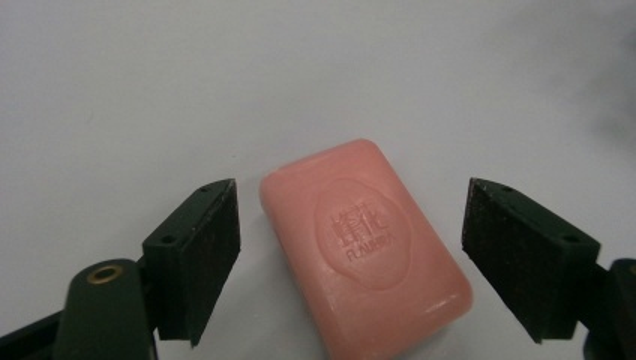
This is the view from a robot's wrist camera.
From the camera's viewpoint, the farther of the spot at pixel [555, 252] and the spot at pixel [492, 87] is the spot at pixel [492, 87].
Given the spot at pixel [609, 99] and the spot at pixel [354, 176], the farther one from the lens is the spot at pixel [609, 99].
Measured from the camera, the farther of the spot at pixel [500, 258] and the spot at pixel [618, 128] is the spot at pixel [618, 128].
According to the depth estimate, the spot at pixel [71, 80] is 0.182 m from the camera.
